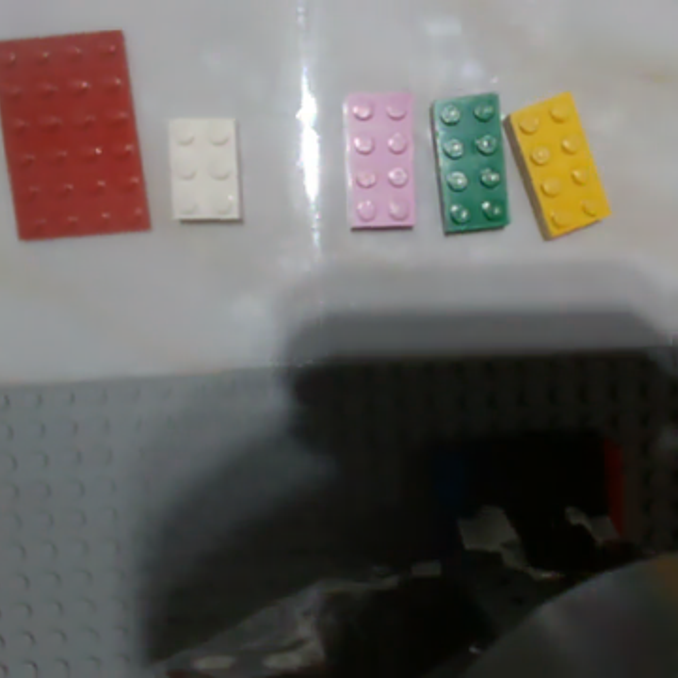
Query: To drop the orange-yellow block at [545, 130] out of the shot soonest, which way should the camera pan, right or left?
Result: Left.
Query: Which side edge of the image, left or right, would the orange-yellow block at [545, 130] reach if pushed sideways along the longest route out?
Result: Left.
